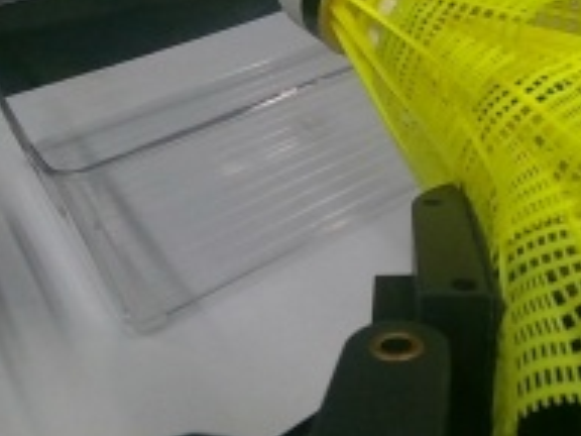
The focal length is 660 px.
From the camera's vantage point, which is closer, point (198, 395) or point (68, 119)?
point (198, 395)

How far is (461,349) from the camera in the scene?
0.08 m

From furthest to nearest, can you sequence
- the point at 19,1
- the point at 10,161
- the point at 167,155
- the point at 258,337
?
the point at 10,161, the point at 19,1, the point at 258,337, the point at 167,155

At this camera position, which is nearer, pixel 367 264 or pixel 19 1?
pixel 367 264

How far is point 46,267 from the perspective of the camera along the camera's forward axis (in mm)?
299

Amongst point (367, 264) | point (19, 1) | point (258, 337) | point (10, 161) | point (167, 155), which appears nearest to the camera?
point (167, 155)

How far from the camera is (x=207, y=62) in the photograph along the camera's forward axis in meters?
0.41

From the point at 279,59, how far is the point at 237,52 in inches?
1.01

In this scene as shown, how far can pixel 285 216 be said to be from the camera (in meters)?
0.30

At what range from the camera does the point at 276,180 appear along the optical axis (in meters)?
0.32

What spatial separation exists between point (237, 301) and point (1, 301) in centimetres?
9.5

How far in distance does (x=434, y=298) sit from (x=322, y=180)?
0.793 feet

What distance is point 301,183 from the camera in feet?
1.04

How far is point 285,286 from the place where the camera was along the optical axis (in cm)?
27.2

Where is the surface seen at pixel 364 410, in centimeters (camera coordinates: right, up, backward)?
(0.7, -1.8, -6.2)

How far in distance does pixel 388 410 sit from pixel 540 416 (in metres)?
0.02

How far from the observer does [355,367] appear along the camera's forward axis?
68 mm

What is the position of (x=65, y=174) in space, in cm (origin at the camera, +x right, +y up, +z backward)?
(-6.6, 1.3, -21.2)

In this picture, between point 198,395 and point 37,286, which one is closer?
point 198,395

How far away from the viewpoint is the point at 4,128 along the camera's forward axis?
0.39 metres

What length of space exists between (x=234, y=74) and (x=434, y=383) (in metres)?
0.36

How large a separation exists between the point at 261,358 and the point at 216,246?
0.06 metres

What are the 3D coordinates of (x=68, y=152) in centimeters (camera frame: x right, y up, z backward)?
(-11.0, 3.3, -36.0)
